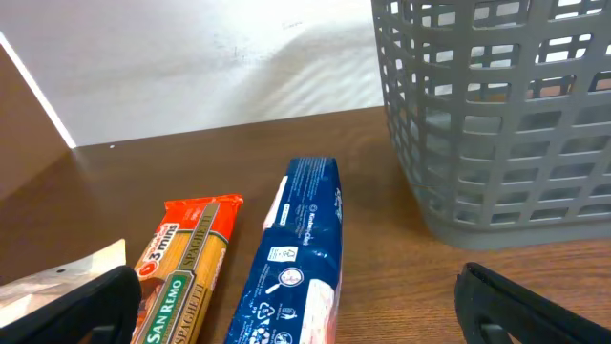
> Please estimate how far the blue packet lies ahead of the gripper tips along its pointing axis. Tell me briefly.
Something like 108mm.
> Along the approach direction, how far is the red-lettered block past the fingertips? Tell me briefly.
The camera can't see the red-lettered block from here.
